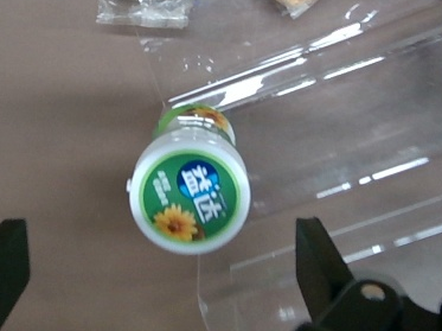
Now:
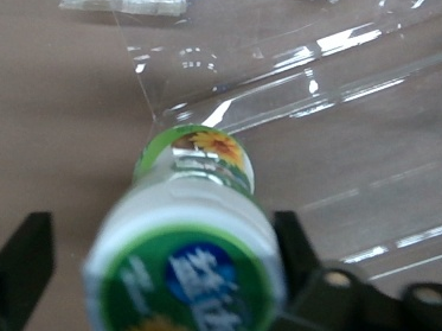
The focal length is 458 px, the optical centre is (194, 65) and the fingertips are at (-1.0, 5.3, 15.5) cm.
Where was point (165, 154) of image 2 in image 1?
[173, 121]
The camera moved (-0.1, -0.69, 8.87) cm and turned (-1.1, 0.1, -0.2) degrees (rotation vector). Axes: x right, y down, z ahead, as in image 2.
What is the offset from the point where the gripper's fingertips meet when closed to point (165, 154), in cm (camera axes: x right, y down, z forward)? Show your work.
In image 1: (173, 121)
Lens distortion: small
Corrected for the turn = (173, 121) rotated by (1.1, -0.1, 0.2) degrees = (172, 112)
Shift in y = 112 − 154 = -42 px
Pixels from centre = 112 − 65 = 47 px
Depth = (focal length × move down − pixels from centre × move ahead) / shift = (458 × (-0.69) − 47 × 8.87) / (-42) = (-316.02 − 416.89) / (-42) = -732.91 / (-42) = 17.5 cm
Right of the camera = (x − centre x) × depth / focal length = (165 − 194) × 17.5 / 458 = -1.1 cm
Down from the camera = (y − centre y) × depth / focal length = (154 − 65) × 17.5 / 458 = 3.4 cm
From the fingertips = (right, down, depth) − fingertips = (-1.1, 3.4, 17.5) − (-1.0, 5.3, 15.5) = (-0.1, -1.9, 2.0) cm
Would the fingertips close on that exact spot? no
